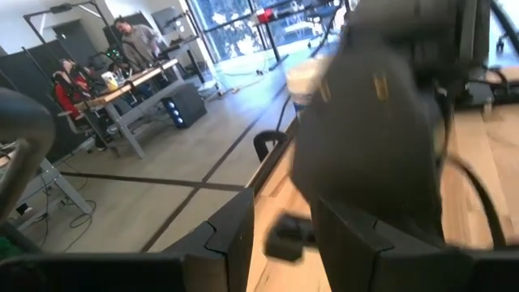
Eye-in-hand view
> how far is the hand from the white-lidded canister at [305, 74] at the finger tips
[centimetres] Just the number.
37.4
